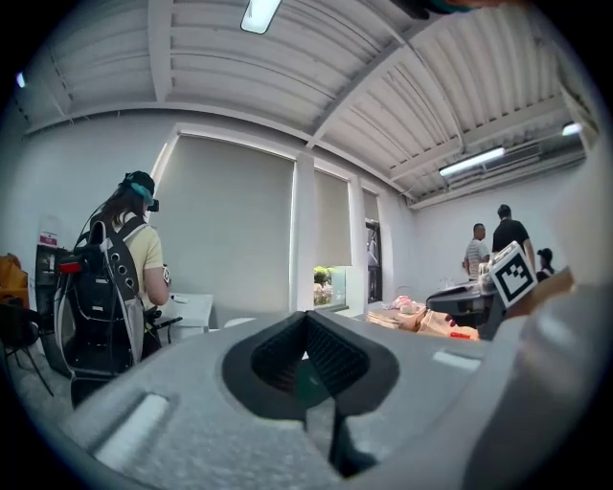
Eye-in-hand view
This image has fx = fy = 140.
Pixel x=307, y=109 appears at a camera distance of 1.41 m.
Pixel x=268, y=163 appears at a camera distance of 1.71 m.
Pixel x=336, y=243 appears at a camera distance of 2.07 m.
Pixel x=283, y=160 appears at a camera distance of 1.83 m.
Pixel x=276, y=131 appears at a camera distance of 1.62 m.
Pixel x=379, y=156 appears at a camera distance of 2.14 m.
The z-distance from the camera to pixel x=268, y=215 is 1.62 m.
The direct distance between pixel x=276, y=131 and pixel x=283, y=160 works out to 0.40 m.
